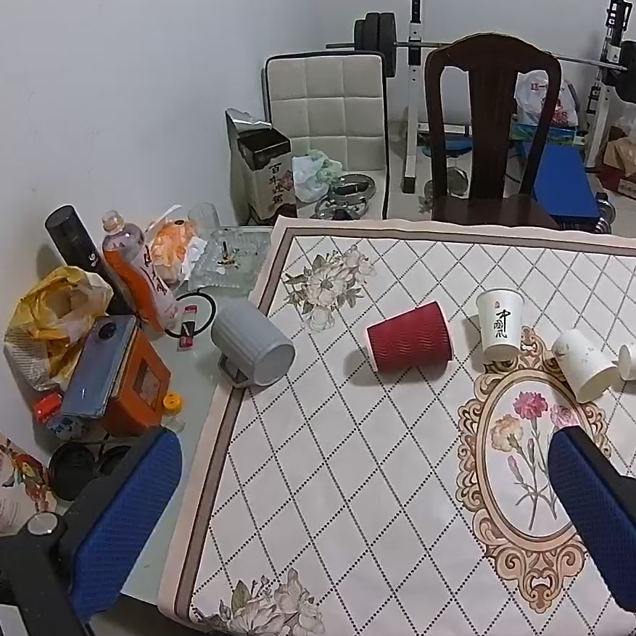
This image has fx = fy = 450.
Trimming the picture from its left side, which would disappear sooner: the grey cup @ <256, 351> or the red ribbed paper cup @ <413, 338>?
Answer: the grey cup
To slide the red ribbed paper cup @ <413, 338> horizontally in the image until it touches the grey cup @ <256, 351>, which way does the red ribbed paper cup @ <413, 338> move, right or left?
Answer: left
